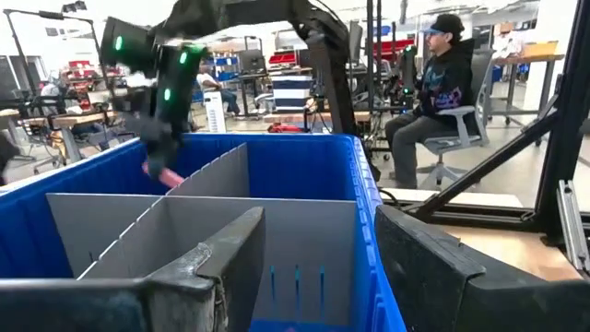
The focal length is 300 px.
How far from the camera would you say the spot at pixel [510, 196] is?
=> 70.0 cm
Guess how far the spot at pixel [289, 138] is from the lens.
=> 55.5 cm
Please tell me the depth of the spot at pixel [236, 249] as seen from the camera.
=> 7.1 cm
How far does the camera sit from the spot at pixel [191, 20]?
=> 42.9 cm
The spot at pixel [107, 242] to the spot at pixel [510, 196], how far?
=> 81.7 cm
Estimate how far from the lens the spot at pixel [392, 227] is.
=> 9.1 cm
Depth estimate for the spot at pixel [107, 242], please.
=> 39.3 cm
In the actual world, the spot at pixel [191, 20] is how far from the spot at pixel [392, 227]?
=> 44.8 cm
